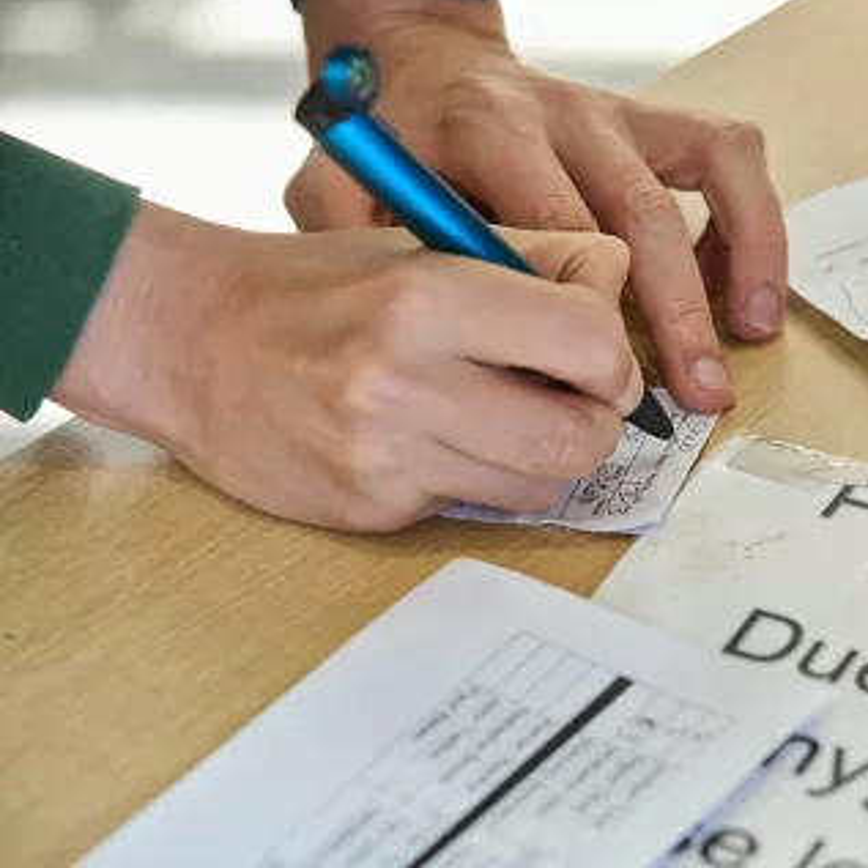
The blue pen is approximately 0.6 inches in width.
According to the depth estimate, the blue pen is 27.3 inches from the camera.
